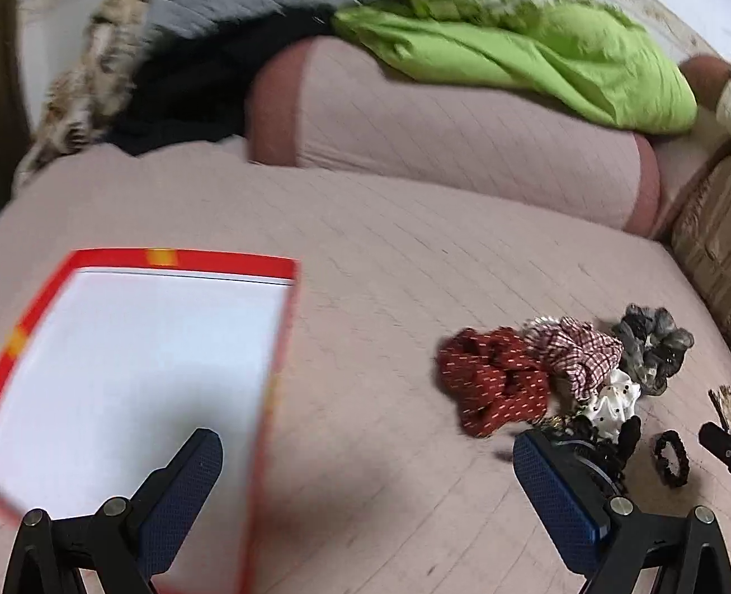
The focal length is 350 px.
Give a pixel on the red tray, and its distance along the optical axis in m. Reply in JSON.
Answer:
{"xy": [137, 406], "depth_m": 0.199}

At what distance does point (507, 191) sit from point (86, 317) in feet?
2.001

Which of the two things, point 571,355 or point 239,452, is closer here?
point 239,452

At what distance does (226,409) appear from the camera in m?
0.212

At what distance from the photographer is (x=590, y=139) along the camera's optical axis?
0.475 m

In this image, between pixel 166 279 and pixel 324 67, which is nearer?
pixel 166 279

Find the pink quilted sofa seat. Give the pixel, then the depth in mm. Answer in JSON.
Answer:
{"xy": [400, 272], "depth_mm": 343}

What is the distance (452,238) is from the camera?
400 millimetres

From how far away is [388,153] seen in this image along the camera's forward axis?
20.19 inches

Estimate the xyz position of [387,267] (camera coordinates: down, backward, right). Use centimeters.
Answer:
(-3.0, -34.6, 2.2)

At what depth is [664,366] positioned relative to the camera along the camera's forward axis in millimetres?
244

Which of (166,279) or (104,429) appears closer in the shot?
(104,429)

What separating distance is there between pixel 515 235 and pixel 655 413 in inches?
11.39

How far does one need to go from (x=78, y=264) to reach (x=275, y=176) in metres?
0.300

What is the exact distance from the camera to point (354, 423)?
0.741 feet

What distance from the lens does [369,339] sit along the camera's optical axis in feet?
0.918

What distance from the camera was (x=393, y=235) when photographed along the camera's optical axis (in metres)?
0.388

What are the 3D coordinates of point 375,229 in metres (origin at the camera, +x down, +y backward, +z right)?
(-0.078, -0.392, 0.011)

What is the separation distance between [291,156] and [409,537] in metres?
0.534
